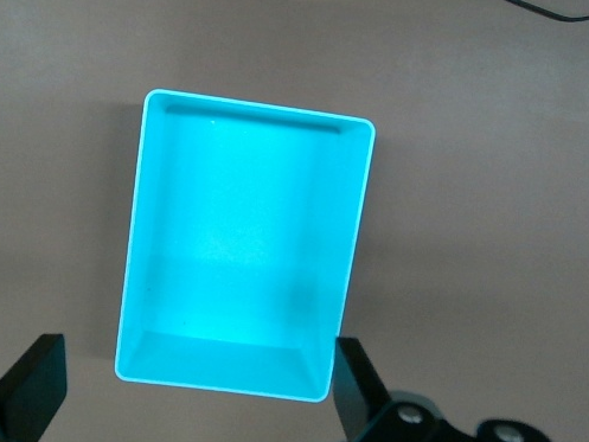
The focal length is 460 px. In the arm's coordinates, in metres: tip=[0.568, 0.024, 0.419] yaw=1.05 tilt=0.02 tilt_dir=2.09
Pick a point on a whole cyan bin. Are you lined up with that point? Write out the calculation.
Whole cyan bin: pixel (250, 189)
Spot straight below the gripper: (218, 194)
Gap right in the image ~ 0.040 m
Gap up in the image ~ 0.007 m
Image right, in the arm's axes = (cos(yaw), sin(yaw)) = (cos(1.05), sin(1.05)) = (0.498, 0.867)
Image up, in the arm's axes = (-sin(yaw), cos(yaw)) = (-0.867, 0.498)
Move = gap right * image right + gap up * image up = 0.040 * (0.498, 0.867) + 0.007 * (-0.867, 0.498) = (0.014, 0.038) m
Goal = tip + move = (0.568, 0.024) + (0.014, 0.038) = (0.582, 0.062) m
Distance to move = sqrt(0.014**2 + 0.038**2) = 0.040 m
Lined up (within 0.02 m)? 0.040 >= 0.02, so no
